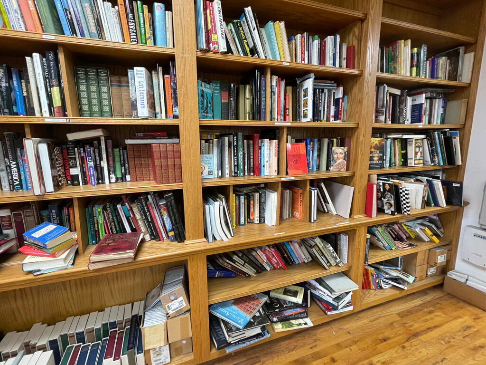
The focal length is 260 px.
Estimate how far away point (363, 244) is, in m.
1.473
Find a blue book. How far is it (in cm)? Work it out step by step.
Pixel: (235, 310)
Endpoints: (210, 312), (267, 298)
Apparent size = √((267 - 210)² + (312 - 298)²) = 59 px
Physical size ≈ 29.5 cm
Distance from the camera = focal length · physical size / apparent size = 260 · 29.5 / 59 = 130.0 cm
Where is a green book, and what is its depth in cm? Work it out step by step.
Pixel: (82, 91)
Endpoints: (79, 67), (85, 117)
Apparent size = √((85 - 79)² + (117 - 67)²) = 50 px
Physical size ≈ 20.0 cm
Distance from the camera = focal length · physical size / apparent size = 260 · 20.0 / 50 = 104.0 cm
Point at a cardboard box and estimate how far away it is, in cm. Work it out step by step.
Pixel: (174, 292)
Endpoints: (174, 316), (175, 267)
Apparent size = √((175 - 174)² + (316 - 267)²) = 49 px
Physical size ≈ 22.1 cm
Distance from the camera = focal length · physical size / apparent size = 260 · 22.1 / 49 = 117.3 cm
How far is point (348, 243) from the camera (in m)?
1.495
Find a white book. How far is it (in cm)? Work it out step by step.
Pixel: (41, 83)
Endpoints: (36, 53), (46, 116)
Apparent size = √((46 - 36)² + (116 - 53)²) = 64 px
Physical size ≈ 23.6 cm
Distance from the camera = focal length · physical size / apparent size = 260 · 23.6 / 64 = 95.9 cm
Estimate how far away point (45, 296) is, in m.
1.257
